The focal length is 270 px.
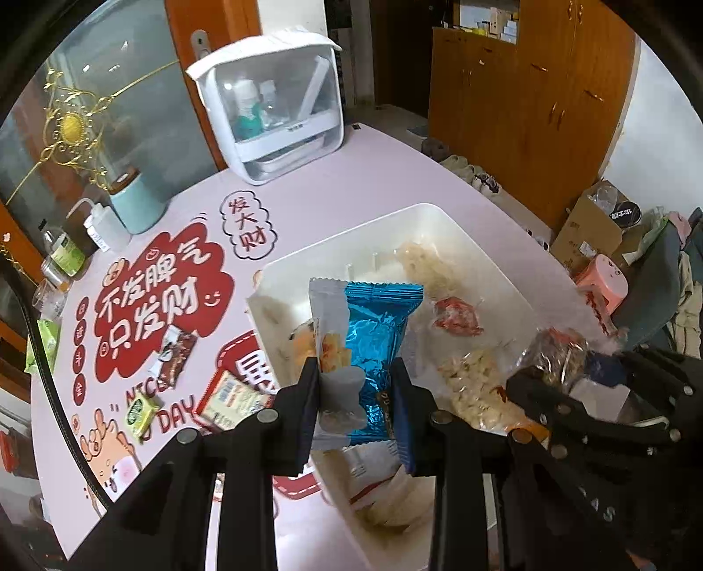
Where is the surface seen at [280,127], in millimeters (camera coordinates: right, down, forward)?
(-130, -319, 422)

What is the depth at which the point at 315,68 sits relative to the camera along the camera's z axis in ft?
1.252

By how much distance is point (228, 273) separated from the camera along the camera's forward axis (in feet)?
1.281

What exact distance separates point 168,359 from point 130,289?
0.222 m

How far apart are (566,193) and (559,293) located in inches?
56.61

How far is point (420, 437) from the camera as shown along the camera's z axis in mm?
72

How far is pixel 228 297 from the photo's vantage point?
0.367m

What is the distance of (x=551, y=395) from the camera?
0.102 m

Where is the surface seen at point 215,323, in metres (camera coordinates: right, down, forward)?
(-0.186, 0.037, 0.344)

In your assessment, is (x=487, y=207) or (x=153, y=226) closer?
(x=487, y=207)

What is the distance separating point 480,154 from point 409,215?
1803 mm

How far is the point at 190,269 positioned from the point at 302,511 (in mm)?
401

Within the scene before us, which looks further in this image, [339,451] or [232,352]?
[232,352]

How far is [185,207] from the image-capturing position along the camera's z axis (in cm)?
50.9

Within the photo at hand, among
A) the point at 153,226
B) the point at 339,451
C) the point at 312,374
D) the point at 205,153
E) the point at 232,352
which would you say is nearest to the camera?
the point at 312,374

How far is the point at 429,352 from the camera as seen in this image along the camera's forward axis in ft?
0.834

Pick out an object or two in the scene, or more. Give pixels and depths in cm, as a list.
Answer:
- red cloud (163,303): 37.0 cm
- pink table (360,176): 50.0 cm
- blue foil snack packet (378,334): 10.7 cm
- table mat (308,193): 48.0 cm
- white cloud (248,226): 44.5 cm

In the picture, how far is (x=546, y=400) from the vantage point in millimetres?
102
